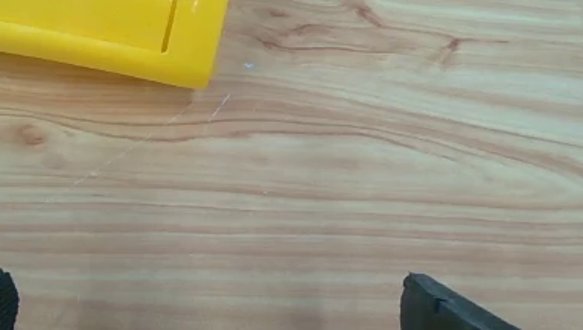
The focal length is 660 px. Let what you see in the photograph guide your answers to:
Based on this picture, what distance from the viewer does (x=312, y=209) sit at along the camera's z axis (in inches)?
8.88

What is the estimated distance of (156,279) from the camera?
0.199 meters

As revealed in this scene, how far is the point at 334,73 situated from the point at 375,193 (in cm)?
5.2

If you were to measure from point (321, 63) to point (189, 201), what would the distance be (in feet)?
0.263

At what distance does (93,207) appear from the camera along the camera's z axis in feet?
0.673

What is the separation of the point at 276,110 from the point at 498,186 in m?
0.087

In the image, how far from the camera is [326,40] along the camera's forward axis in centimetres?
26.3

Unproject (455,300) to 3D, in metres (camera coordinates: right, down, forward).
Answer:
(0.031, 0.026, 0.128)

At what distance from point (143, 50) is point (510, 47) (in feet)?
0.531

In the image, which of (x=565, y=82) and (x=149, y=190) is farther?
(x=565, y=82)

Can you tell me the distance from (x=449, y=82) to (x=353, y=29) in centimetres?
4.4

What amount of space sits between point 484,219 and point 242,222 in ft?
0.293

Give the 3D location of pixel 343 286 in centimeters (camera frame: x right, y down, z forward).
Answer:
(1.6, 4.0, 21.5)

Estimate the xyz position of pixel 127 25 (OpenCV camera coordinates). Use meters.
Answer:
(-0.050, -0.042, 0.197)

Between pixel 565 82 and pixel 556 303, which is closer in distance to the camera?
pixel 556 303

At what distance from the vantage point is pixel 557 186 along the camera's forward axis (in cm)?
25.8

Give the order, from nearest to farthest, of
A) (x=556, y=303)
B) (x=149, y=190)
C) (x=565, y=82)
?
(x=149, y=190)
(x=556, y=303)
(x=565, y=82)

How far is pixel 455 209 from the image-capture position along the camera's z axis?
24.1 centimetres

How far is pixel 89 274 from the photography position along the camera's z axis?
194mm

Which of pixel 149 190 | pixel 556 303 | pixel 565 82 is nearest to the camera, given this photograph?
pixel 149 190

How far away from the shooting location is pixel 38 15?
0.631 feet

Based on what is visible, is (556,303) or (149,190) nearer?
(149,190)

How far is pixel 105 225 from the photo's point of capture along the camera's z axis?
203mm
